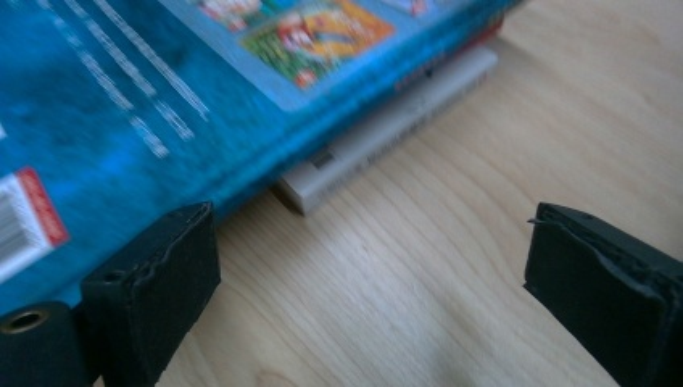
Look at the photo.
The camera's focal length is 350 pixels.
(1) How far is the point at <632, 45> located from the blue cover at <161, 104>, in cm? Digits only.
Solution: 25.6
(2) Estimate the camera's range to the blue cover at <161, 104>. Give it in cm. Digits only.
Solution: 12.5
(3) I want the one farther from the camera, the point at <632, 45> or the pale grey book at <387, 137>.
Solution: point at <632, 45>
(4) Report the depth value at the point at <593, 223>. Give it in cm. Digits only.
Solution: 7.3
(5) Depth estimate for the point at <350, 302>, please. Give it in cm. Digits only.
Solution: 13.4
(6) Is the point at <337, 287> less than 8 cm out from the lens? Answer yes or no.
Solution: no
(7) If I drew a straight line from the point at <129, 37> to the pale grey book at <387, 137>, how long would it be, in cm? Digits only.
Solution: 11.6
